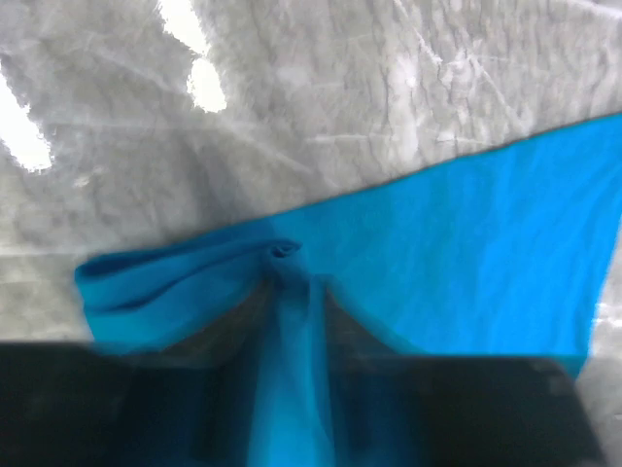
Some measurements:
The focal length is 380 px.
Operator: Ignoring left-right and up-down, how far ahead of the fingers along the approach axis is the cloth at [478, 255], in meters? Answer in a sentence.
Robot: The remaining forward travel before the fingers are even with the cloth at [478, 255] is 0.060 m.
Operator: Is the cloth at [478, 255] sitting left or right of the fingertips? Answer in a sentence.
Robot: The side of the gripper that the cloth at [478, 255] is on is the right.
